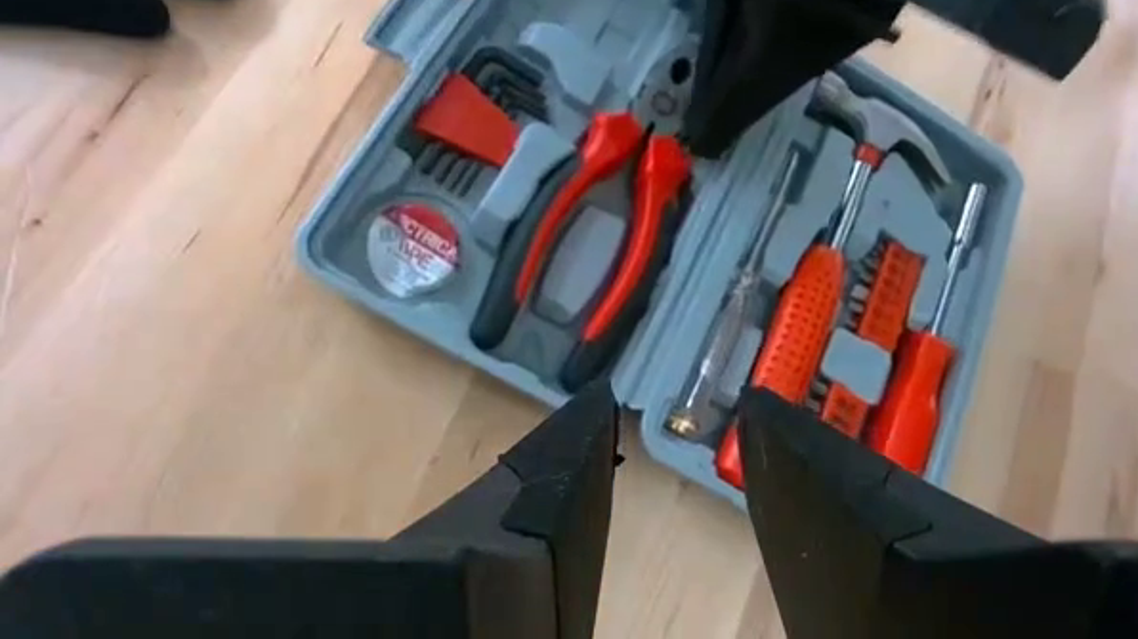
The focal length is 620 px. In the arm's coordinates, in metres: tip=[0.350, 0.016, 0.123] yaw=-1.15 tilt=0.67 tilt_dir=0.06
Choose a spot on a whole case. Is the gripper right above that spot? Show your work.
Whole case: at (657, 220)
Spot straight below the gripper: (553, 442)
Gap right in the image ≈ 0.035 m
Gap up in the image ≈ 0.082 m
Image right, in the arm's axes = (cos(yaw), sin(yaw)) = (cos(-1.15), sin(-1.15)) = (0.408, -0.913)
Image up, in the arm's axes = (-sin(yaw), cos(yaw)) = (0.913, 0.408)
Move = gap right · image right + gap up · image up = 0.035 · (0.408, -0.913) + 0.082 · (0.913, 0.408) = (0.089, 0.002) m
Goal = tip + move = (0.350, 0.016) + (0.089, 0.002) = (0.439, 0.018) m
Length of the move = √(0.089² + 0.002²) = 0.089 m
Lined up (within 0.02 m)? 0.089 ≥ 0.02, so no
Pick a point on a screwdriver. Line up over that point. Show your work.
Screwdriver: at (911, 401)
Spot straight below the gripper: (553, 442)
Gap right in the image ≈ 0.142 m
Gap up in the image ≈ 0.016 m
Image right, in the arm's axes = (cos(yaw), sin(yaw)) = (cos(-1.15), sin(-1.15)) = (0.408, -0.913)
Image up, in the arm's axes = (-sin(yaw), cos(yaw)) = (0.913, 0.408)
Move = gap right · image right + gap up · image up = 0.142 · (0.408, -0.913) + 0.016 · (0.913, 0.408) = (0.073, -0.123) m
Goal = tip + move = (0.350, 0.016) + (0.073, -0.123) = (0.423, -0.107) m
Length of the move = √(0.073² + (-0.123)²) = 0.143 m
Lined up already (within 0.02 m)? 0.143 ≥ 0.02, so no
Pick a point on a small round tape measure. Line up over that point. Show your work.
Small round tape measure: at (415, 248)
Spot straight below the gripper: (553, 442)
Gap right in the image ≈ -0.053 m
Gap up in the image ≈ 0.065 m
Image right, in the arm's axes = (cos(yaw), sin(yaw)) = (cos(-1.15), sin(-1.15)) = (0.408, -0.913)
Image up, in the arm's axes = (-sin(yaw), cos(yaw)) = (0.913, 0.408)
Move = gap right · image right + gap up · image up = -0.053 · (0.408, -0.913) + 0.065 · (0.913, 0.408) = (0.038, 0.075) m
Goal = tip + move = (0.350, 0.016) + (0.038, 0.075) = (0.388, 0.091) m
Length of the move = √(0.038² + 0.075²) = 0.084 m
Lined up already (within 0.02 m)? 0.084 ≥ 0.02, so no
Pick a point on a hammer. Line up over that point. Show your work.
Hammer: at (869, 134)
Spot straight below the gripper: (553, 442)
Gap right in the image ≈ 0.136 m
Gap up in the image ≈ 0.134 m
Image right, in the arm's axes = (cos(yaw), sin(yaw)) = (cos(-1.15), sin(-1.15)) = (0.408, -0.913)
Image up, in the arm's axes = (-sin(yaw), cos(yaw)) = (0.913, 0.408)
Move = gap right · image right + gap up · image up = 0.136 · (0.408, -0.913) + 0.134 · (0.913, 0.408) = (0.178, -0.069) m
Goal = tip + move = (0.350, 0.016) + (0.178, -0.069) = (0.528, -0.053) m
Length of the move = √(0.178² + (-0.069)²) = 0.191 m
Lined up already (within 0.02 m)? 0.191 ≥ 0.02, so no
